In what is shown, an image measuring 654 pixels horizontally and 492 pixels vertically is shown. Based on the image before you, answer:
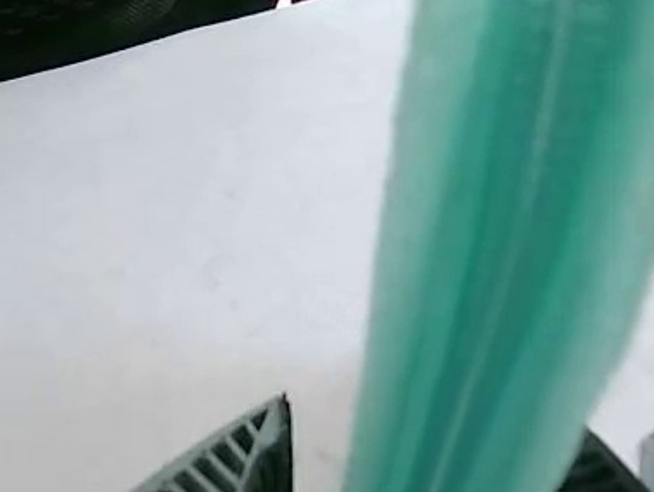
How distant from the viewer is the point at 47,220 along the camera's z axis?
12.94 inches

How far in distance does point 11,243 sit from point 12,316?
3.9cm

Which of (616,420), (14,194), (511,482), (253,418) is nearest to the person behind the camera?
(511,482)

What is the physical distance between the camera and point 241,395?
0.874 ft

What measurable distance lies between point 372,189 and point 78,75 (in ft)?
0.548

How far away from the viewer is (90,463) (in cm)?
25.0

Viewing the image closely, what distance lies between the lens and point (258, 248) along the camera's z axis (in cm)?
31.5

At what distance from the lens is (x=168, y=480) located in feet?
0.357

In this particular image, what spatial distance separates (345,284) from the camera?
300mm

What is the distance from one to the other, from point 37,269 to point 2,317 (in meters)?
0.025

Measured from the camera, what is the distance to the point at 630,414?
257 mm

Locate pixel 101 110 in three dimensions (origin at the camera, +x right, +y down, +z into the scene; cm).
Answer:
(-10.8, -6.5, 37.9)

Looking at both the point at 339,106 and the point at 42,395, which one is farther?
the point at 339,106

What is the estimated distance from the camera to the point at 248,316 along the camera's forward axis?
0.291 meters

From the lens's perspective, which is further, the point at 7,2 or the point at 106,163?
the point at 7,2

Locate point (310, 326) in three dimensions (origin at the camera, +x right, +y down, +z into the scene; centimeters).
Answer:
(-0.6, 3.0, 28.7)

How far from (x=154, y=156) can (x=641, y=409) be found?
22.7 cm

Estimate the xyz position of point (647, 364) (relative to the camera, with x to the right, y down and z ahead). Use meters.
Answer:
(0.112, 0.041, 0.271)

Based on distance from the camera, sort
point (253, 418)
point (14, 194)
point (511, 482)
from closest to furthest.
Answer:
1. point (511, 482)
2. point (253, 418)
3. point (14, 194)

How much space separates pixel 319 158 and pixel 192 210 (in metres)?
0.063

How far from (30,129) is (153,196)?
3.10 inches

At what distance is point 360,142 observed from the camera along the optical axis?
0.361 m

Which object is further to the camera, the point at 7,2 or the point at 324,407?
the point at 7,2
